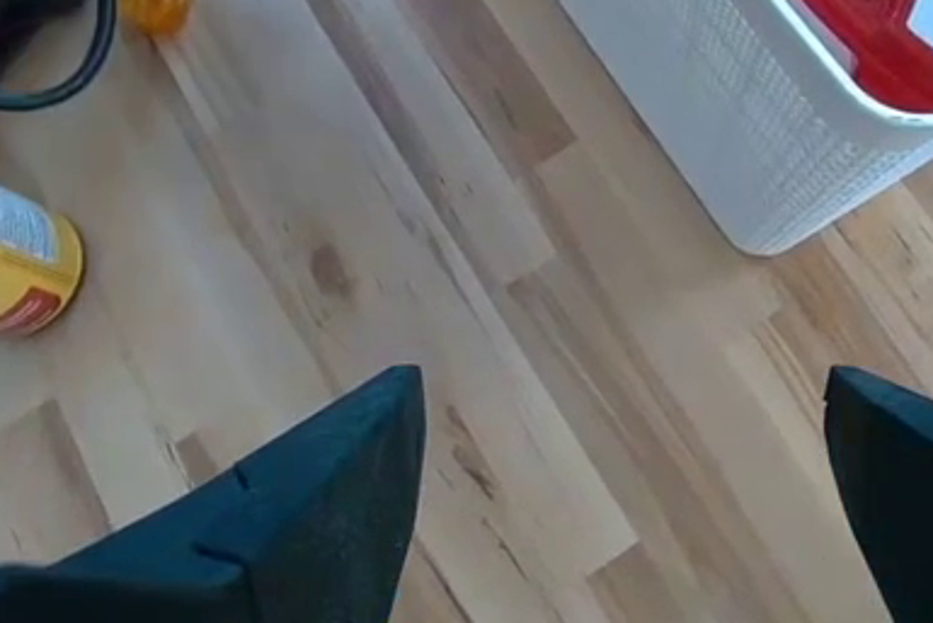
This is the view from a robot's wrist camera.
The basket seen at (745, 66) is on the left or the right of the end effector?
Right
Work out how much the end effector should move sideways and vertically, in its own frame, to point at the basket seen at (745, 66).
Right by 0.049 metres, up by 0.022 metres
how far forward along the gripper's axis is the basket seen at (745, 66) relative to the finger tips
About 0.171 metres
